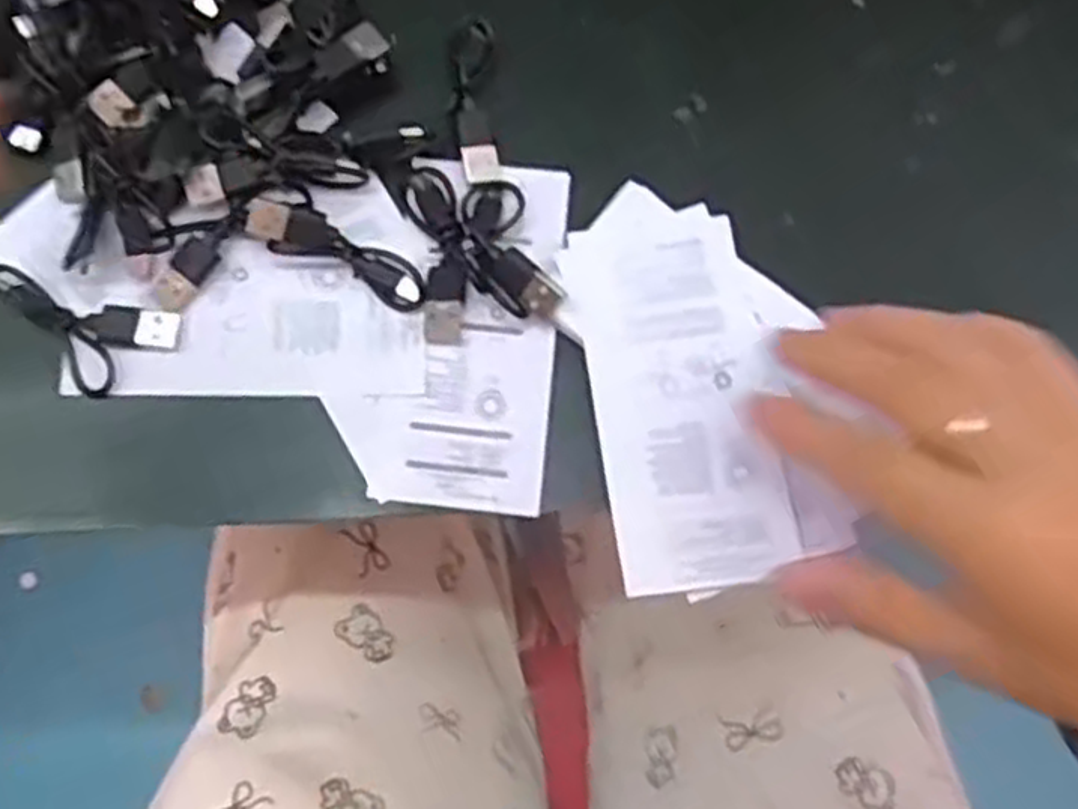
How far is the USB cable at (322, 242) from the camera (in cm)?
35.6
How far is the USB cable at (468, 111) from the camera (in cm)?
37.7
